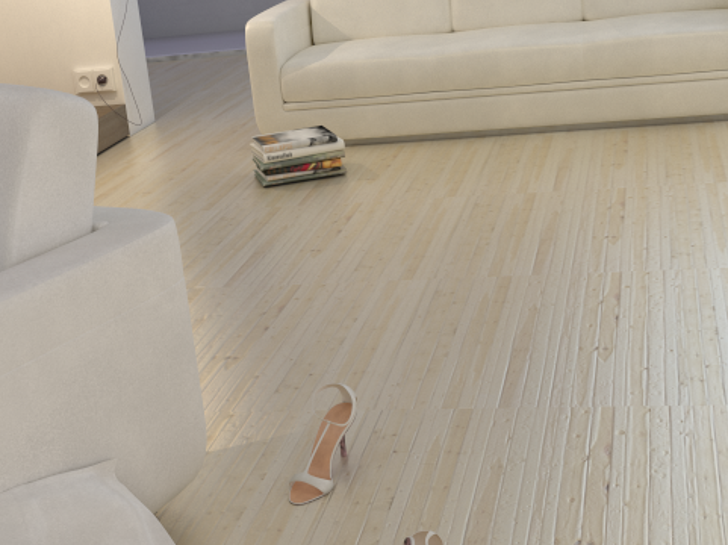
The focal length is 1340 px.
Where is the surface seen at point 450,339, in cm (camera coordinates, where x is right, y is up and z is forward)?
(21, -16, 332)

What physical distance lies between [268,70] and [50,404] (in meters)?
3.61

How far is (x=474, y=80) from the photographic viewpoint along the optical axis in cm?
543

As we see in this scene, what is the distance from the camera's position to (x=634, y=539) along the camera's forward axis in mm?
2322

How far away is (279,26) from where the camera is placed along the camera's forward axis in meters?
5.62

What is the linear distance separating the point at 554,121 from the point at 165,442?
11.0ft

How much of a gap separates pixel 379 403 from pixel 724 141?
2.51 m

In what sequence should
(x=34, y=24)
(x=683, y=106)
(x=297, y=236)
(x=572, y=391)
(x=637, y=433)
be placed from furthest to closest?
(x=34, y=24), (x=683, y=106), (x=297, y=236), (x=572, y=391), (x=637, y=433)

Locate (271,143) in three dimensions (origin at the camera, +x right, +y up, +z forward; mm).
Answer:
(-352, 493, 5085)

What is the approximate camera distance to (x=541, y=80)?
17.7 feet

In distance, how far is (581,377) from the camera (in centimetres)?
301

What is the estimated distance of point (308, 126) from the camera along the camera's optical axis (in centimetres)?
564

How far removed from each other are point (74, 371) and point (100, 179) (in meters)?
3.48

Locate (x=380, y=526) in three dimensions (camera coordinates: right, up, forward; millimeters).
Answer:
(29, -454, 2456)

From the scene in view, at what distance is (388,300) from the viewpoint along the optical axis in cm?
366

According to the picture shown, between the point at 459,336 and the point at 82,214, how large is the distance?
1.24 meters

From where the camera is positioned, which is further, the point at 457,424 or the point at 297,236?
the point at 297,236

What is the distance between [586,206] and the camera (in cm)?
434

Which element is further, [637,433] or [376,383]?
[376,383]

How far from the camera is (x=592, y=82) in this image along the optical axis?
17.5 ft

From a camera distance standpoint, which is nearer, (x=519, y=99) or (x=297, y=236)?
(x=297, y=236)

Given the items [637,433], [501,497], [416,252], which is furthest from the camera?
[416,252]

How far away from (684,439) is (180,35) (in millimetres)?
7949
